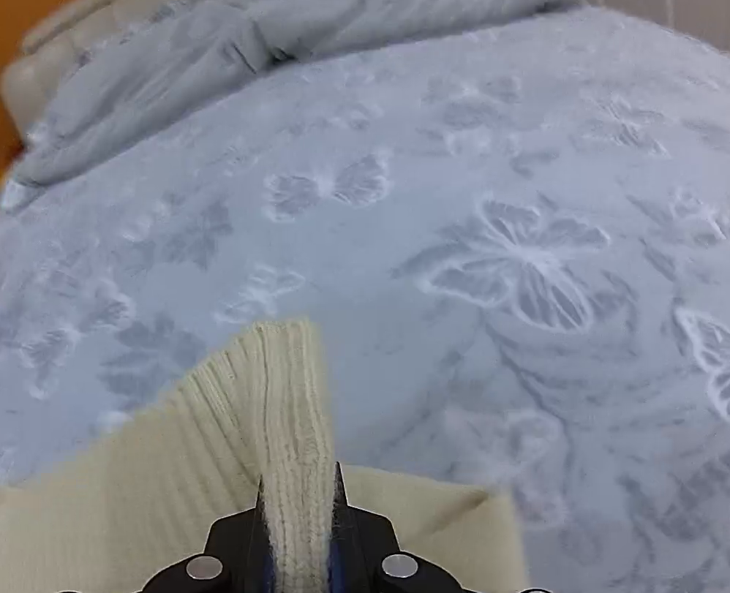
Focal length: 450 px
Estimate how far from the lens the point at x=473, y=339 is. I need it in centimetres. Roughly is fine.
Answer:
About 25 cm from the camera.
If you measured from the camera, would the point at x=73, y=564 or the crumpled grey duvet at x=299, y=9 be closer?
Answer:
The point at x=73, y=564 is nearer.
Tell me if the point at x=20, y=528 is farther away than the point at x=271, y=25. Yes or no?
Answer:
no
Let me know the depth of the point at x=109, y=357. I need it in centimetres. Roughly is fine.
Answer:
The point at x=109, y=357 sits about 33 cm away.
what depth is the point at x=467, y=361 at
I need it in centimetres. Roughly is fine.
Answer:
24 cm or so.
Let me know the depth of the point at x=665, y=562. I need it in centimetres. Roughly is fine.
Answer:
Around 14 cm.
